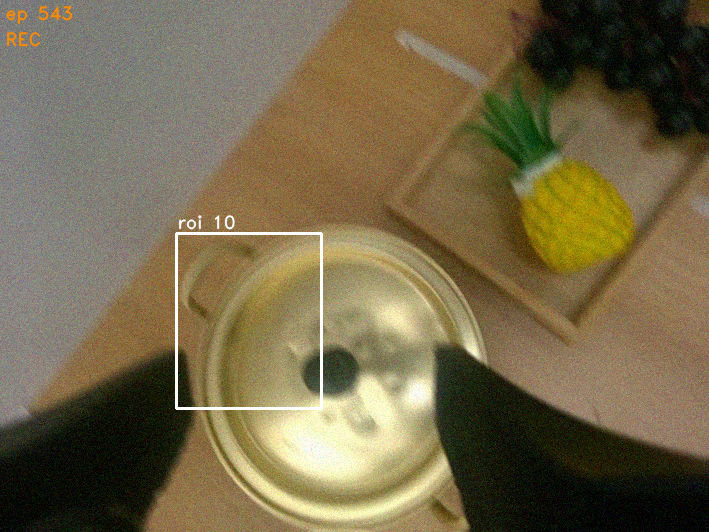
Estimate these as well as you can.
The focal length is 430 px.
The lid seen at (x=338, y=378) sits 22 cm from the camera.
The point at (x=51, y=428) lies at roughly 7 cm from the camera.
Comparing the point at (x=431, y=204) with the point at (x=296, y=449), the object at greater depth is the point at (x=431, y=204).
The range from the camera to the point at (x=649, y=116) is 31 cm.
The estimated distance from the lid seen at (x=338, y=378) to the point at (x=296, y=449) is 6 cm.
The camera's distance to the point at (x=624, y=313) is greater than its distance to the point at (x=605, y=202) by 5 cm.
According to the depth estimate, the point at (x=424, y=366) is 24 cm from the camera.
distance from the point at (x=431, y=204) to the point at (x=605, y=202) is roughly 12 cm
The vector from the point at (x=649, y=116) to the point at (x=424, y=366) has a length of 25 cm.
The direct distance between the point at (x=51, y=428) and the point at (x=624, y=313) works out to 32 cm.
